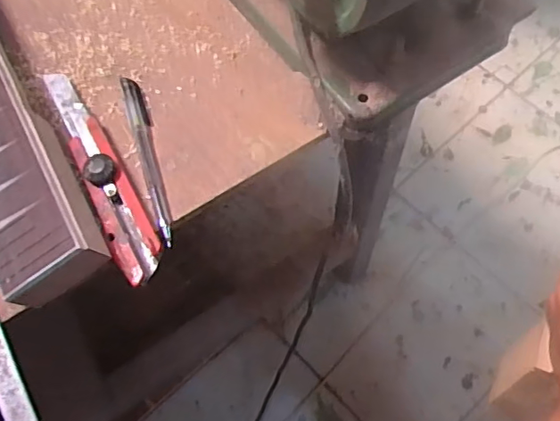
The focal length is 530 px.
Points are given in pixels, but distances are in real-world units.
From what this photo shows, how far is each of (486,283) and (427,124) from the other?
0.390m

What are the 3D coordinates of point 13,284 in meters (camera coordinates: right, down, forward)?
(-0.160, 0.045, 0.316)

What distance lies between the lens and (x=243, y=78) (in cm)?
42.0

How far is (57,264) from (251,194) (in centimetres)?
84.8

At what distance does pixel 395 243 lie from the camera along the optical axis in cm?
110.7

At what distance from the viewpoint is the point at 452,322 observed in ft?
3.389

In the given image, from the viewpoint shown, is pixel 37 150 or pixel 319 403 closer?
pixel 37 150

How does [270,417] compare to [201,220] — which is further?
[201,220]

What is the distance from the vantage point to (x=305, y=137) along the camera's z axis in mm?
391

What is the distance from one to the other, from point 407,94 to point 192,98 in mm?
163

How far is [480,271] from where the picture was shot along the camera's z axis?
1074 mm

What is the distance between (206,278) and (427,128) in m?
0.614

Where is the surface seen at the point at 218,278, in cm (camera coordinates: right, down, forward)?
(-14.2, 15.9, 123.0)

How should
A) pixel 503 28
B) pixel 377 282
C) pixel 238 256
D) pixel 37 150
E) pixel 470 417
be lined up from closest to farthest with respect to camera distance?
pixel 37 150, pixel 503 28, pixel 470 417, pixel 377 282, pixel 238 256

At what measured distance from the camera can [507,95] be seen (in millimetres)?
1246

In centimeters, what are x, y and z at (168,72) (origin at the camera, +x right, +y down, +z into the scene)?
(-8.9, -11.0, 42.1)

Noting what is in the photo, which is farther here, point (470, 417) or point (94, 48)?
point (470, 417)

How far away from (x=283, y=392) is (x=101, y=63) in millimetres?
728

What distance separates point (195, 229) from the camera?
42.40 inches

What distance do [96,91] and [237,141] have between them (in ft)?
0.402

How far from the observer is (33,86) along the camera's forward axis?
0.411m

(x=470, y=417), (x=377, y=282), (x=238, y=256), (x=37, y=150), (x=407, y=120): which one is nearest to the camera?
(x=37, y=150)

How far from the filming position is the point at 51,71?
1.373 ft
